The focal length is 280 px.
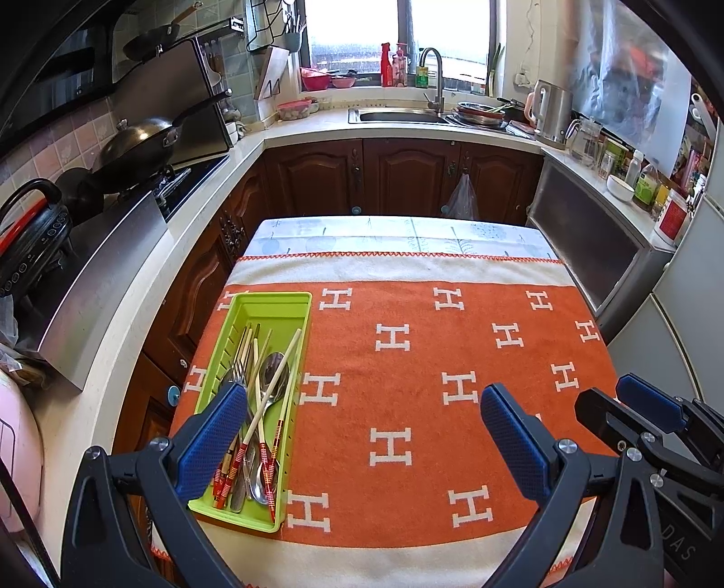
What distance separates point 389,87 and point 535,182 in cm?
84.0

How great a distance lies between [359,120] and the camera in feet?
2.962

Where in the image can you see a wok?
(136, 145)

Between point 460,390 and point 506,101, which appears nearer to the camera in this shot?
point 460,390

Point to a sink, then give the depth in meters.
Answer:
[398, 116], 0.991 meters

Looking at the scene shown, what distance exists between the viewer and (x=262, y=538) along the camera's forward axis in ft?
0.675

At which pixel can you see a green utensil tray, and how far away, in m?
(299, 300), 0.377 m

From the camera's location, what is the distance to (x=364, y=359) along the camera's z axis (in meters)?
0.355

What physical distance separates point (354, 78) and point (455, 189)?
0.803 meters

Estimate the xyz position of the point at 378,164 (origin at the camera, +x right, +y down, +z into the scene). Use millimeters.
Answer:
(62, -512, 902)

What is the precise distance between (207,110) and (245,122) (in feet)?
0.991

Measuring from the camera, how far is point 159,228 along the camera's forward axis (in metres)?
0.401

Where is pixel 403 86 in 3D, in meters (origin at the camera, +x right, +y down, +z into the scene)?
(0.218, -1.135, 1.083)

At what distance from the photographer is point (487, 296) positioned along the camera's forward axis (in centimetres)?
41.7

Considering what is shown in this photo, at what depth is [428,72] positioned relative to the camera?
1009 millimetres

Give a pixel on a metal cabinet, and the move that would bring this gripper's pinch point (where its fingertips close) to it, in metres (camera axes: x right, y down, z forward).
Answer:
[588,244], offset (0.741, -0.239, 0.532)

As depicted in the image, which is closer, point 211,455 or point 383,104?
point 211,455

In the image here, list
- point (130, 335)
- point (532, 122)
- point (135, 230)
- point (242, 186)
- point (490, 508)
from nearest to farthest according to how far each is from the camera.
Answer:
point (490, 508), point (130, 335), point (135, 230), point (242, 186), point (532, 122)

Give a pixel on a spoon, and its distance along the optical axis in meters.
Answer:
[273, 367], 0.327 meters

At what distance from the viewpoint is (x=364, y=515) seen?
0.748ft

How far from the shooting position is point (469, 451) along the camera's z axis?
268mm

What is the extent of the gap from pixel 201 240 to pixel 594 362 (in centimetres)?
75.6

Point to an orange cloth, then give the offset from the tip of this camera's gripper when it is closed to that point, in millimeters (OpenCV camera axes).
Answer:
(453,353), offset (123, 26, 223)
